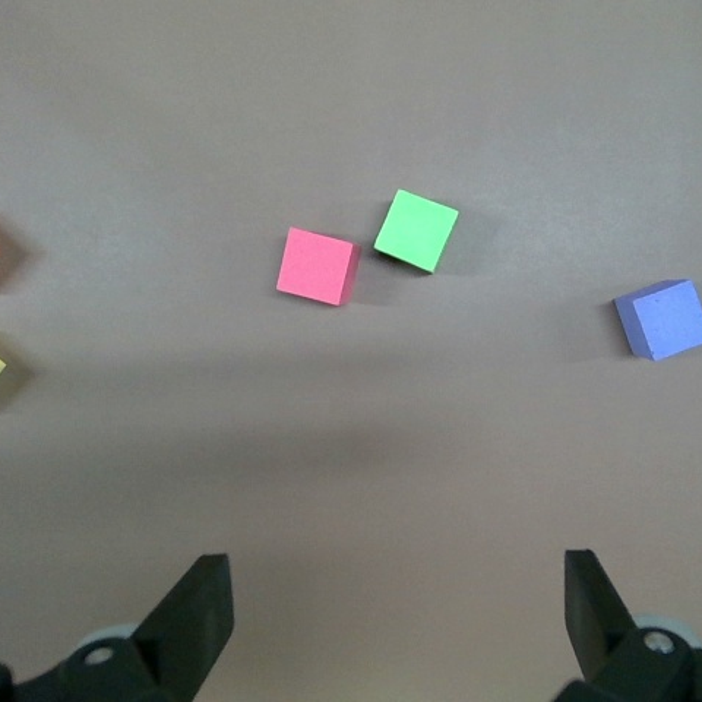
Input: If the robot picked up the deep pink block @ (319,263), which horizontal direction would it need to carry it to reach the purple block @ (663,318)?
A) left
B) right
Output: B
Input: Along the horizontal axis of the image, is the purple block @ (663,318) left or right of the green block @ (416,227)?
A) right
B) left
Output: A
